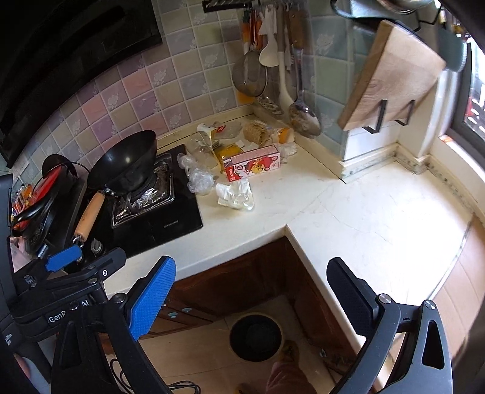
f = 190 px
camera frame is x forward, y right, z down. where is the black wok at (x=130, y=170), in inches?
(13.7, -10.1, -3.1)

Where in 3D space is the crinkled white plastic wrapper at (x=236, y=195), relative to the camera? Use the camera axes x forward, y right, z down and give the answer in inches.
(15.5, -0.9, -0.9)

